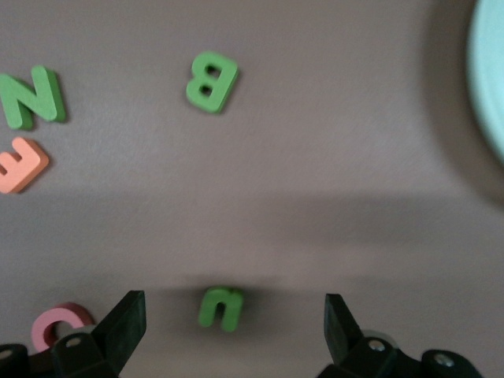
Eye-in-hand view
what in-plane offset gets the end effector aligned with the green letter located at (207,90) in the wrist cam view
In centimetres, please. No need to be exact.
2 centimeters to the left and 12 centimeters up, then it's aligned.

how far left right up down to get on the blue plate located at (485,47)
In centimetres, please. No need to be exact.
14 centimeters to the right and 14 centimeters up should do it.

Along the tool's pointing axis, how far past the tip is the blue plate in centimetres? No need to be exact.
I'd say 2 centimeters.

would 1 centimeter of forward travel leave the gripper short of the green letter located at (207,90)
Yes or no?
Yes.

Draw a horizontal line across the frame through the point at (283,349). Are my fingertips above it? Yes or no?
Yes.

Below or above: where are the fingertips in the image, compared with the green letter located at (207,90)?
In the image, the fingertips are below the green letter located at (207,90).

